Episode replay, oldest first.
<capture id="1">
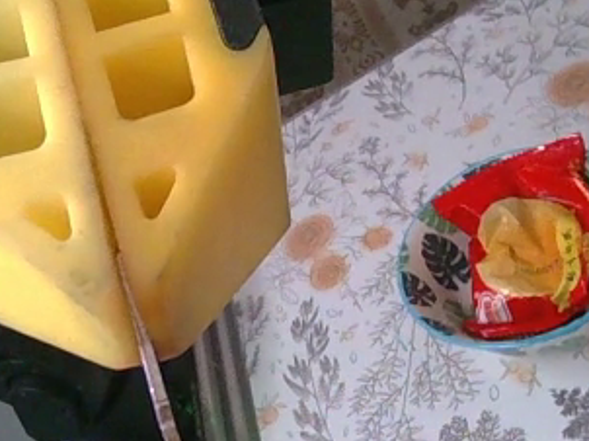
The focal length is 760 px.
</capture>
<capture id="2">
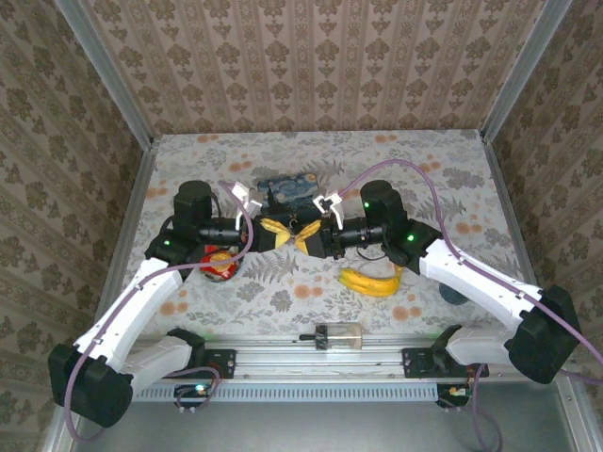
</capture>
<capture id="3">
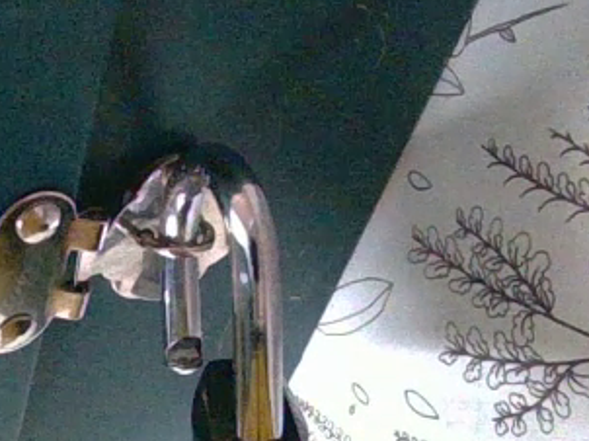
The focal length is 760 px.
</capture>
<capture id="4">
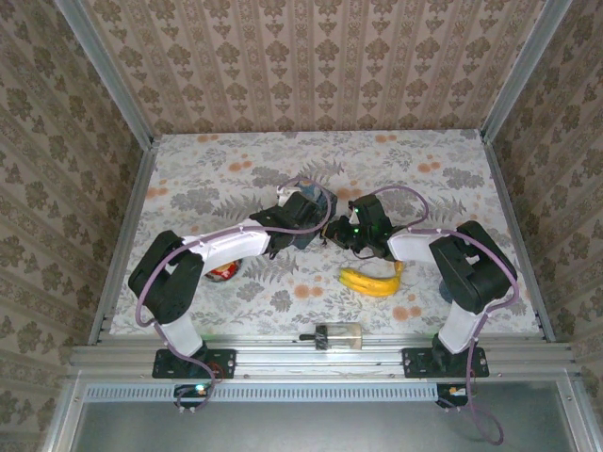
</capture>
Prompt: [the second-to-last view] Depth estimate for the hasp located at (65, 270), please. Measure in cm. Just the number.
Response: 8.7

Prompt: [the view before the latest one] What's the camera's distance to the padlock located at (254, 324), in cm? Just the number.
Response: 7.9

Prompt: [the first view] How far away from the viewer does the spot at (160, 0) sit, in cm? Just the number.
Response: 10.1

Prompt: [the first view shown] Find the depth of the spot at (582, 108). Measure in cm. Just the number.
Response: 48.9

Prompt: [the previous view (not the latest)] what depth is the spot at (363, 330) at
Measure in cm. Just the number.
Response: 13.5

